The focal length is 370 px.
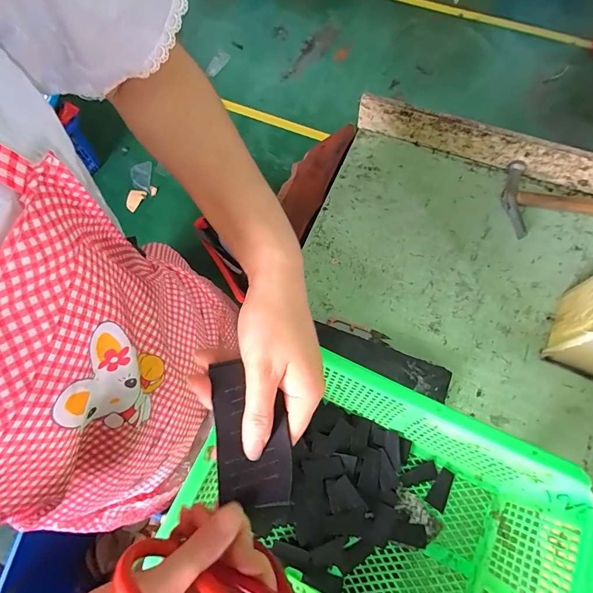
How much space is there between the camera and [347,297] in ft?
2.011

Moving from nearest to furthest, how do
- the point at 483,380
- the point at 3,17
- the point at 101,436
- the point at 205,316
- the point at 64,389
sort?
1. the point at 3,17
2. the point at 64,389
3. the point at 101,436
4. the point at 205,316
5. the point at 483,380

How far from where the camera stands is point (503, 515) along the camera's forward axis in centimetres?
46.5

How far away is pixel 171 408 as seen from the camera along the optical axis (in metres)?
0.336

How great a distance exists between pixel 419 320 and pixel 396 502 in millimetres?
267

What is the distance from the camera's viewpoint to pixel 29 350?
0.567 ft

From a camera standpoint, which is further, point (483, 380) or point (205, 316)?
point (483, 380)

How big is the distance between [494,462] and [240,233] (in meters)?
0.416

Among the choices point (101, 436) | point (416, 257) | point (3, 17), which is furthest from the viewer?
point (416, 257)

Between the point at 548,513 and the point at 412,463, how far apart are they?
0.154 m

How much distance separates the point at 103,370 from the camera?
24.0 cm

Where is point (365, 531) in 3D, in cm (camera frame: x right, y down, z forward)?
(8.8, 30.1, 46.8)

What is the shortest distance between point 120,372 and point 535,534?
47.6 cm

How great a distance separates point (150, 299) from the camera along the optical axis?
0.293 m

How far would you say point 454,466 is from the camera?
49.2 cm

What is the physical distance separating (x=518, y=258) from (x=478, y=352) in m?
0.185

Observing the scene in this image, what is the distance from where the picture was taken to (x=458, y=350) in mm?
576

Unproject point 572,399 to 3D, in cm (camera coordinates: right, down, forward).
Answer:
(41.3, 15.4, 54.6)

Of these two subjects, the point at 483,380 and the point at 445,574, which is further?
the point at 483,380

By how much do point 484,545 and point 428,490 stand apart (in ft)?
0.291

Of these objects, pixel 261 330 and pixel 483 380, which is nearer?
pixel 261 330

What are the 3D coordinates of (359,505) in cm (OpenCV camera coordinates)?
(8.1, 26.6, 46.6)

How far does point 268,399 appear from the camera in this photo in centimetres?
22.4
